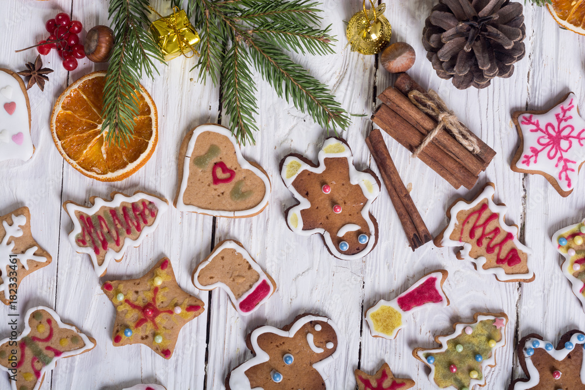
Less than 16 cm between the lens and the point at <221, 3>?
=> No
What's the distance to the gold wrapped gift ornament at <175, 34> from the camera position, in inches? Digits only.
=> 10.1
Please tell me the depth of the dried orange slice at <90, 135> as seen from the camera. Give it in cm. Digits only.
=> 27.8
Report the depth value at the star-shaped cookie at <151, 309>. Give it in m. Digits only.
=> 0.287
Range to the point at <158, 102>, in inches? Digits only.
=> 11.3
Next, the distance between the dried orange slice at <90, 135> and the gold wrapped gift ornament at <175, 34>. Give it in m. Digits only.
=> 0.082
